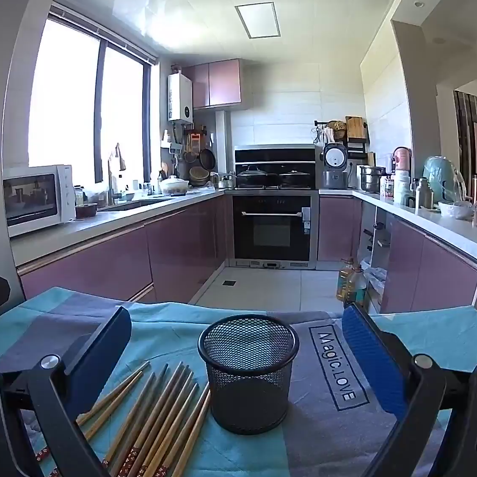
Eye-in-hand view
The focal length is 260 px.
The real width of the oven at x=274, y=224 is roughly 81.4 cm.
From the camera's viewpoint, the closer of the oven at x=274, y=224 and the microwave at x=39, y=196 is the microwave.
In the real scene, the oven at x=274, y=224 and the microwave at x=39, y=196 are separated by 204.9 cm, point to point.
